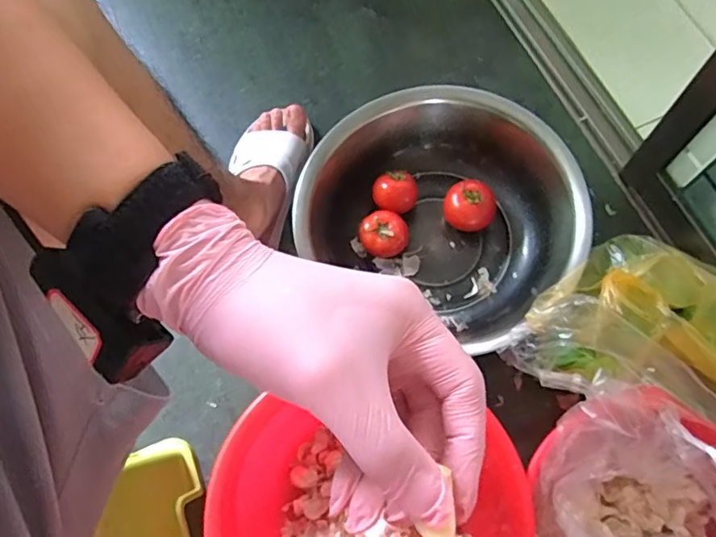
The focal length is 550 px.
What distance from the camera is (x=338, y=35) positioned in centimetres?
95.3

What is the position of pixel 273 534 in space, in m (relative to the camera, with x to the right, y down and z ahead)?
(-0.103, 0.323, 0.664)

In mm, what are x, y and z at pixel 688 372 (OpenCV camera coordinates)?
(350, 111, 579)

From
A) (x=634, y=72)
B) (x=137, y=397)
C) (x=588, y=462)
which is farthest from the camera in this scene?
(x=634, y=72)

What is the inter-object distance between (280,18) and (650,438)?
867 mm

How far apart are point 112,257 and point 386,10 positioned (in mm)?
869

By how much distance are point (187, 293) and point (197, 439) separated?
1.959 feet

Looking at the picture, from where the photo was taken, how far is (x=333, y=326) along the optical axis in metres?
0.20

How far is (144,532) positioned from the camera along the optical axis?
63.4 cm

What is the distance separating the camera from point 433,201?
0.84 m

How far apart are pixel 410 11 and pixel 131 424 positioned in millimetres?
822

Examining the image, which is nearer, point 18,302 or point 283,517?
point 18,302

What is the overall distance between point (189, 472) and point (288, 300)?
60.4 centimetres

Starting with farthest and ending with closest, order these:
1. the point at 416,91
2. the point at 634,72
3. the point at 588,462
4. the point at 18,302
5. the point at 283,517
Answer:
the point at 634,72 > the point at 416,91 > the point at 283,517 > the point at 588,462 > the point at 18,302

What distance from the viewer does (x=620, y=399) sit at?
0.57 meters

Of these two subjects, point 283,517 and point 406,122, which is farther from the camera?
point 406,122

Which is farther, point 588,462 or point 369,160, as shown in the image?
point 369,160

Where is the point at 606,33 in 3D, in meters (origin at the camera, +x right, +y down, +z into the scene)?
(0.432, -0.408, 0.946)

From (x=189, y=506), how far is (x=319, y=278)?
566 millimetres

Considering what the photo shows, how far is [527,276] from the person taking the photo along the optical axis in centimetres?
75.8

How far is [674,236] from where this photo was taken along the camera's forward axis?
751mm

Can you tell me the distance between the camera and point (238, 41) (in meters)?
0.96

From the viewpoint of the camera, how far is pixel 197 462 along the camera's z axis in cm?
74.3
